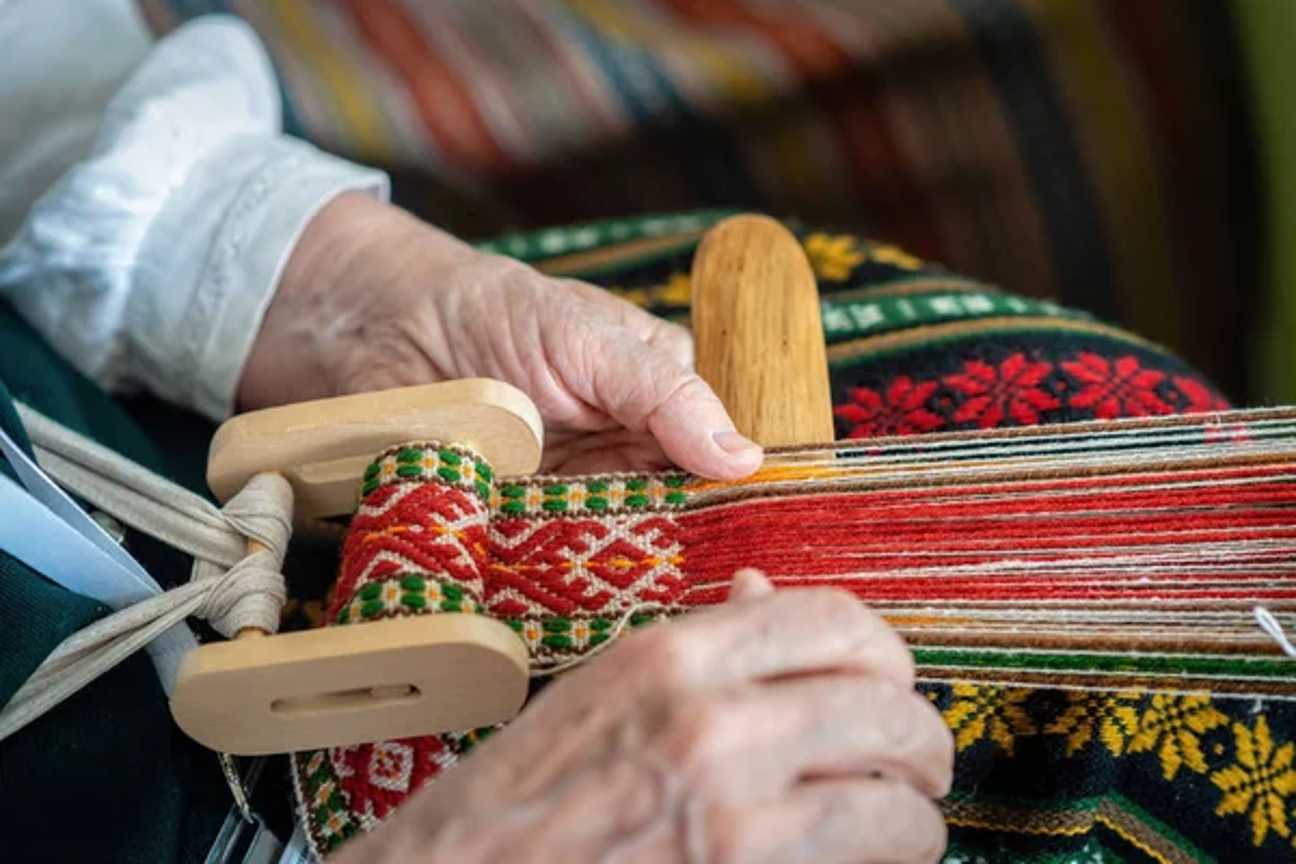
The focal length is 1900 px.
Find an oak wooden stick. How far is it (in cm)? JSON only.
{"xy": [761, 331], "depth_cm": 55.3}
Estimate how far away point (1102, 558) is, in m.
0.501
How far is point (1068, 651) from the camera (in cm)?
48.3
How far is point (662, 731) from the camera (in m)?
0.427
